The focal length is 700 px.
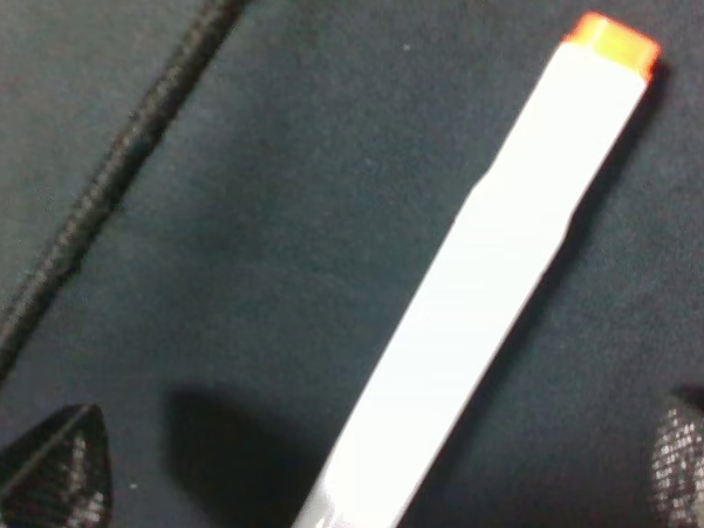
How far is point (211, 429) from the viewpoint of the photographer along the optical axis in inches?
5.35

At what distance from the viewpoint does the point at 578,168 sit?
10.3cm

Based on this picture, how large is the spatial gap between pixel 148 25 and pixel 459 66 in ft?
0.17

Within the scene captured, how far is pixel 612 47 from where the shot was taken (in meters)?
0.10

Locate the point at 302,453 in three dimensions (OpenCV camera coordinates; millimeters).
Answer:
(-9, 36, 135)

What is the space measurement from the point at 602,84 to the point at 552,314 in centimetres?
4.0

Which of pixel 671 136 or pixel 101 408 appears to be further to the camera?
pixel 101 408

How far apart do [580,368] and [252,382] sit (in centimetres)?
5.9

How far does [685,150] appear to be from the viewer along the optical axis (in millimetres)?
114

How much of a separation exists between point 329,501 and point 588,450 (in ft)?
0.15

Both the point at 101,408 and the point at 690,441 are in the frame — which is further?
the point at 101,408

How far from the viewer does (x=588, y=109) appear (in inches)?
4.03

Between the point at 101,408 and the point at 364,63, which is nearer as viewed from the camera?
the point at 364,63

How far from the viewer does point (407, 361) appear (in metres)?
0.11

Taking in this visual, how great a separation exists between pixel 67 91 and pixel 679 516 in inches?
4.92

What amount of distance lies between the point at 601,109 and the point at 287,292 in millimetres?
60

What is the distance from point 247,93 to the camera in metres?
0.12

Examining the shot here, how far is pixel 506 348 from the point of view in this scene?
125 millimetres

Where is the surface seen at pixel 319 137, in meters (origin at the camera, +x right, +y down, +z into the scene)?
(-0.006, -0.021, 0.120)

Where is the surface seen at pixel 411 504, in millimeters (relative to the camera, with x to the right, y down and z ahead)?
(11, 46, 134)

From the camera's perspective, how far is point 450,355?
0.11 m
